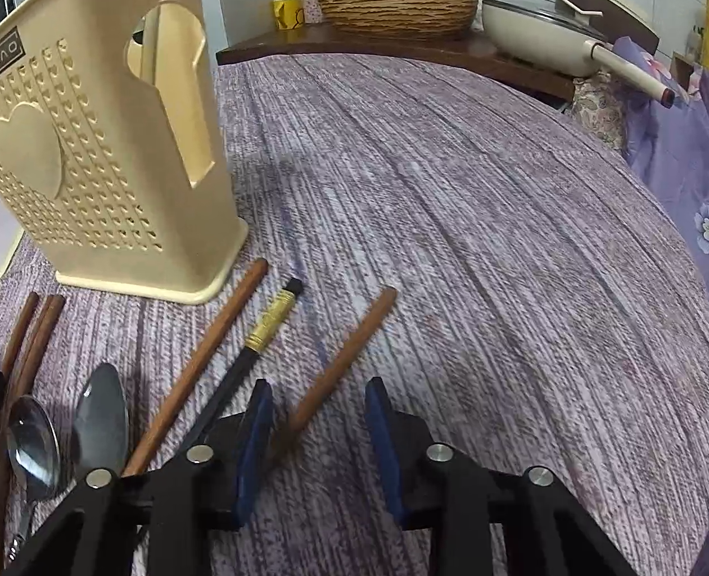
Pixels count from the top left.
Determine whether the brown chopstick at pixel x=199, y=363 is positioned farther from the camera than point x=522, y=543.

Yes

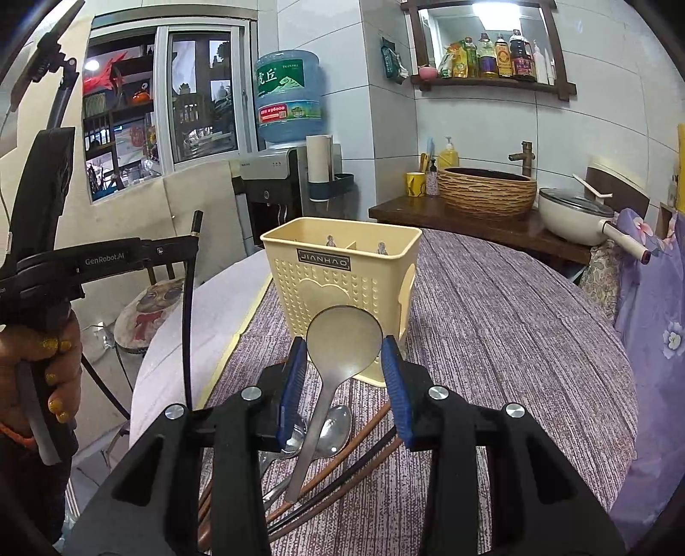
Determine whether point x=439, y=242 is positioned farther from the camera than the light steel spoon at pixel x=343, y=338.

Yes

